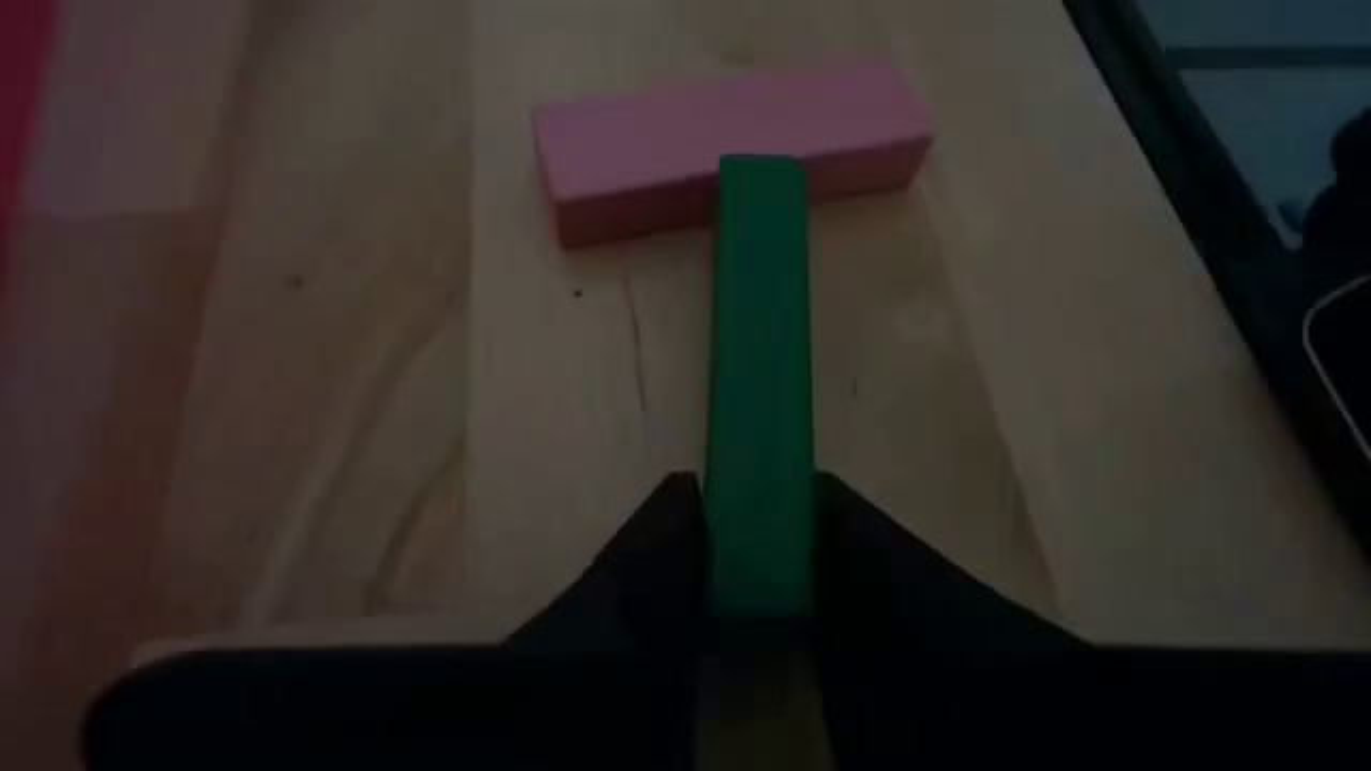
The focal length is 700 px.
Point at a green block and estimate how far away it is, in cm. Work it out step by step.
Location: (759, 474)
Endpoints: (712, 387), (810, 387)
Apparent span = 810 − 712 = 98 px
Actual span ≈ 1.4 cm
Distance = focal length × actual span ÷ apparent span = 700 × 1.4 ÷ 98 = 10.0 cm
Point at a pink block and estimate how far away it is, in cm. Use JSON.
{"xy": [630, 148], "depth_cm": 12.1}
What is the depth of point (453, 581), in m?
0.099
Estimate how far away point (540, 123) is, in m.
0.122
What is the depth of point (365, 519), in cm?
10.2
